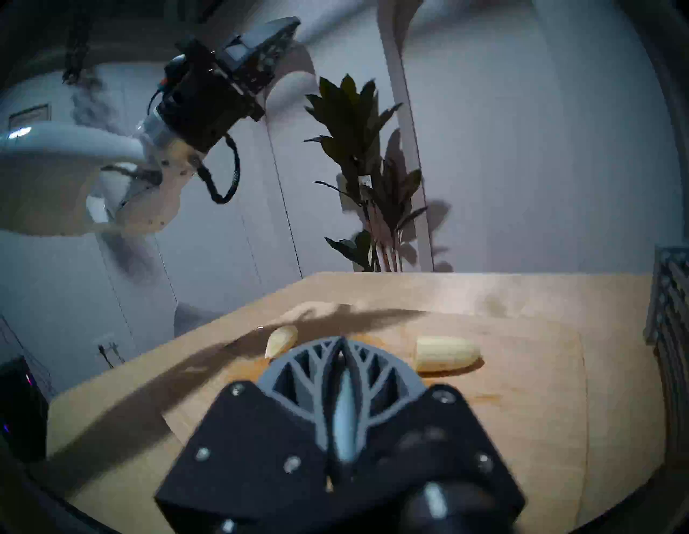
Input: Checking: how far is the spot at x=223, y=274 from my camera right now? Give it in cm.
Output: Its depth is about 238.2 cm.
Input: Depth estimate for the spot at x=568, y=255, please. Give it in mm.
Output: It's 1184 mm away.
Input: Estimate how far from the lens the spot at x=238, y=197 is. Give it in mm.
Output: Its depth is about 2487 mm.
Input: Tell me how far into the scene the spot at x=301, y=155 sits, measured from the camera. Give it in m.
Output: 2.084 m from the camera.
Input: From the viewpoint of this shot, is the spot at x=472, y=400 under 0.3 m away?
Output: yes
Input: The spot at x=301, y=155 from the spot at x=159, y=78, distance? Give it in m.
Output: roughly 1.438 m
